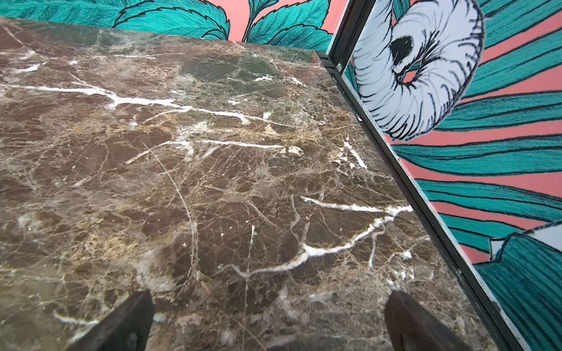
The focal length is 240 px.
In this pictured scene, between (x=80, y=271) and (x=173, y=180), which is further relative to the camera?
(x=173, y=180)

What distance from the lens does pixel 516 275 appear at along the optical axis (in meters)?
0.247

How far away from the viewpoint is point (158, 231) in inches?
6.67

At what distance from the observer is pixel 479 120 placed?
26.6 cm

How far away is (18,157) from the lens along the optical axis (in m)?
0.172

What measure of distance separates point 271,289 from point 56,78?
0.945 ft

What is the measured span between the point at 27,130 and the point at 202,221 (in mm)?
170

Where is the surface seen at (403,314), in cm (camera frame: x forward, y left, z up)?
(8.4, -4.1, -4.4)

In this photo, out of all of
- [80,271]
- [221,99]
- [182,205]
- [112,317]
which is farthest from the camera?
[221,99]

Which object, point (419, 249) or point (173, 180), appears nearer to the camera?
point (173, 180)

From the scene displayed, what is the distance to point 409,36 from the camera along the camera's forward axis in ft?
1.108

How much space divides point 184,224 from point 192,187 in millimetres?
33

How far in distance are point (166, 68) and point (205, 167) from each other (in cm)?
15.4

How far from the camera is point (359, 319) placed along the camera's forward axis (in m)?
0.172

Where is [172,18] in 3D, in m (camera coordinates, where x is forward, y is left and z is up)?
(0.351, 0.170, 0.228)

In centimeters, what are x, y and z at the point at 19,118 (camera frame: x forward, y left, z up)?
(19.1, 23.0, 4.7)

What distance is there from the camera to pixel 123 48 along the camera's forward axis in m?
0.281

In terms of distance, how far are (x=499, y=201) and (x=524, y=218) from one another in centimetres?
2.3

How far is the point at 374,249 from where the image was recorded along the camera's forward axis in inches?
8.20

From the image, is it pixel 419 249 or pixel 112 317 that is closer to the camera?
pixel 112 317

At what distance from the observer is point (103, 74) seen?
0.247 metres

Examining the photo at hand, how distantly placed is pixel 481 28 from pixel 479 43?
0.014 metres

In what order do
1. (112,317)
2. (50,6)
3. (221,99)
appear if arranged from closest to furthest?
(112,317) → (221,99) → (50,6)
